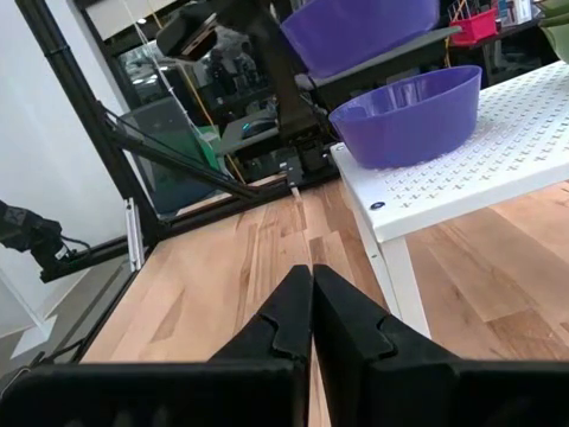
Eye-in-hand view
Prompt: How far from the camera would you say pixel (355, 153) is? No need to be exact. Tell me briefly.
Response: Somewhere near 0.3 metres.

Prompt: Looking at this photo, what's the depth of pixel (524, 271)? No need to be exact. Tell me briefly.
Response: 0.3 metres or so.

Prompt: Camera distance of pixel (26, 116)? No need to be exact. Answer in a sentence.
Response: That's 2.8 metres.

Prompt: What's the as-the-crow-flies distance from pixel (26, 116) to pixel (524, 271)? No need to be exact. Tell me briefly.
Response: Close to 3.3 metres.

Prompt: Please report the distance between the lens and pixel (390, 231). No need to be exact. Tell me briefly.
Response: 0.2 metres from the camera.

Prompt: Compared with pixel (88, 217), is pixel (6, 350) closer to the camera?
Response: Yes

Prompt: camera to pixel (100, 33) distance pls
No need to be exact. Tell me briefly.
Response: Maybe 3.4 metres.

